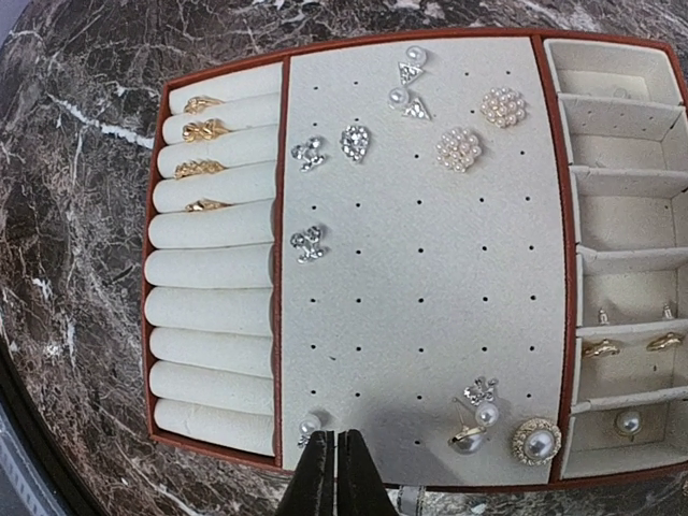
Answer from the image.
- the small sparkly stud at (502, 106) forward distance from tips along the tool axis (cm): 4
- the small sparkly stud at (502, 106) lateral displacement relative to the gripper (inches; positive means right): +2
